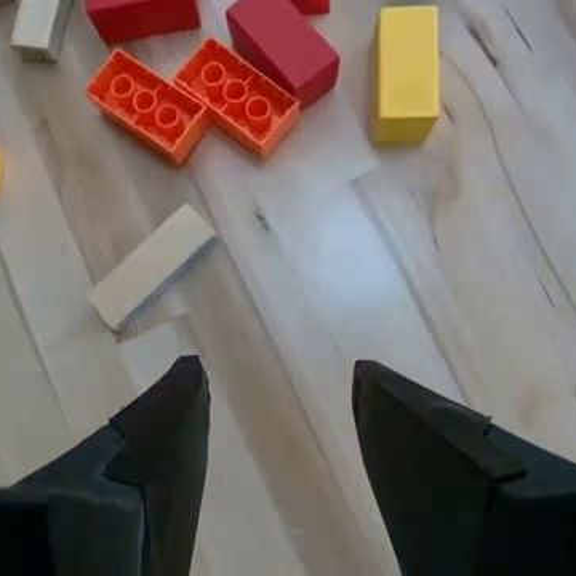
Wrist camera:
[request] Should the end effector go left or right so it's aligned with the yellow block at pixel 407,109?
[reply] right
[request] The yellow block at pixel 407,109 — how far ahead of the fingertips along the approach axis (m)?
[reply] 0.180
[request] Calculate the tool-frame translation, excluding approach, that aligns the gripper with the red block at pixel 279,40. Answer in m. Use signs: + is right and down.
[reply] 0.011, -0.084
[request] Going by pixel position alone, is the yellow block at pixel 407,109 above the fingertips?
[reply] yes
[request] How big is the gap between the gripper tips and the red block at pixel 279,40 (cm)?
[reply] 22.3
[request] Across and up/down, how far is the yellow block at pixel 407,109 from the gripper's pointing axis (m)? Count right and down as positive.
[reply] 0.074, -0.050
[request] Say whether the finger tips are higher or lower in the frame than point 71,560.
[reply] higher
